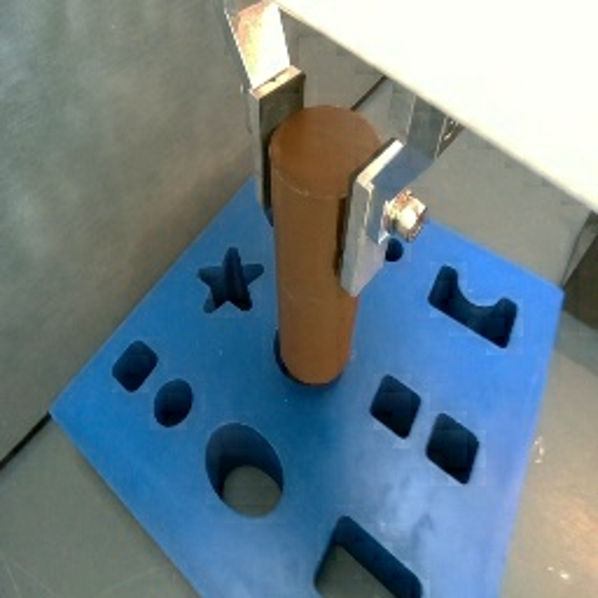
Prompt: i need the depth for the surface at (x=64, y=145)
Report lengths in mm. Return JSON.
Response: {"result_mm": 264}

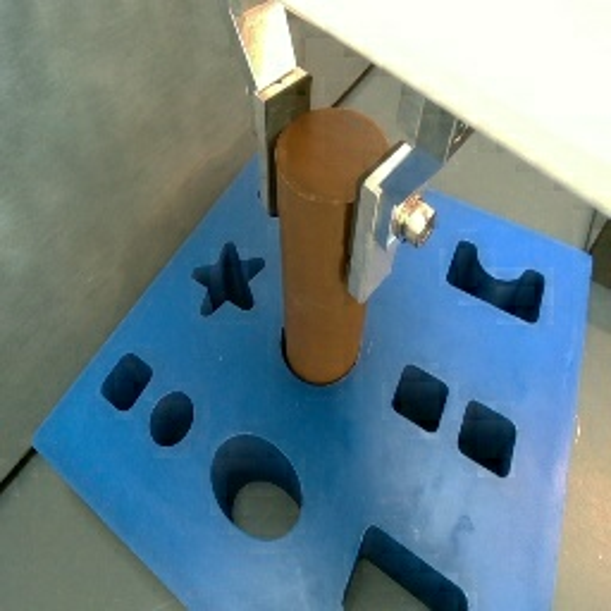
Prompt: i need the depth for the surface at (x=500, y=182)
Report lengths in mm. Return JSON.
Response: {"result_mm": 333}

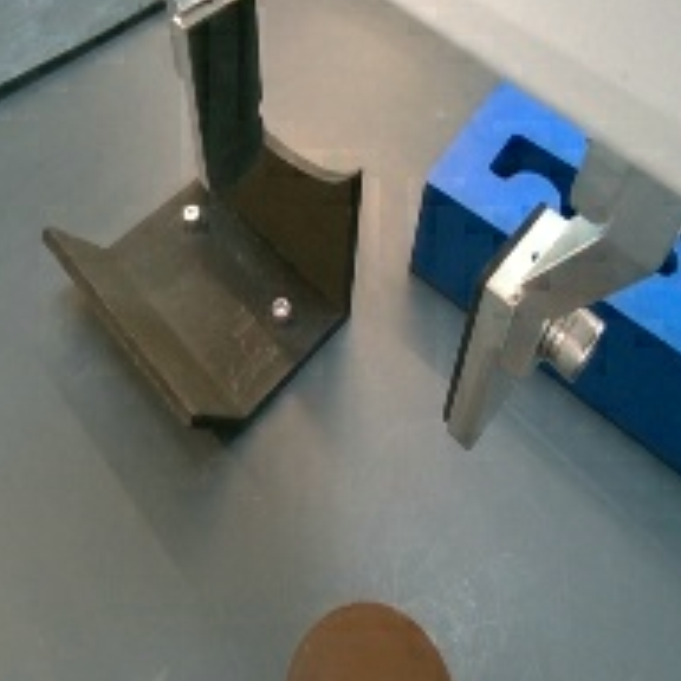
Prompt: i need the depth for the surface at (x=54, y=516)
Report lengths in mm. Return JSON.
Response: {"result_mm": 242}

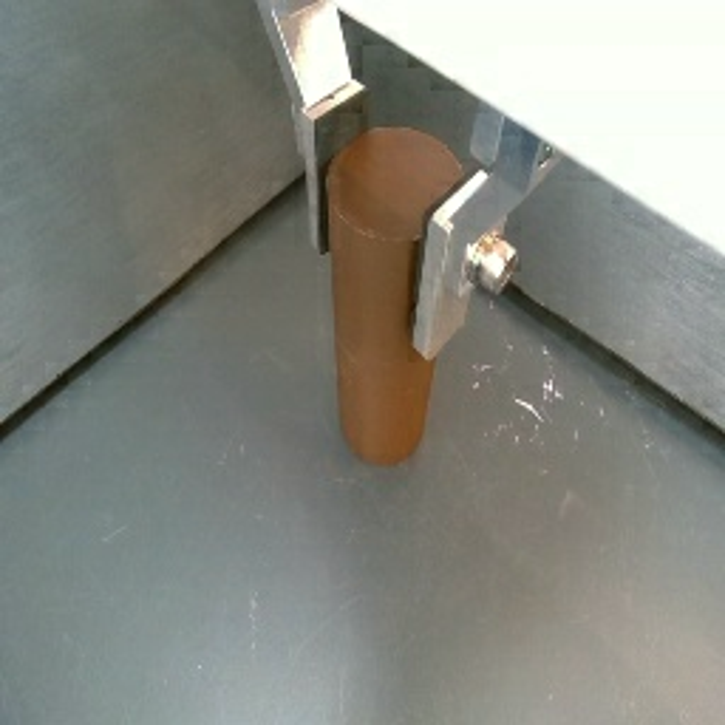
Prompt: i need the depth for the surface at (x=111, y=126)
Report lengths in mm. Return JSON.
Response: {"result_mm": 226}

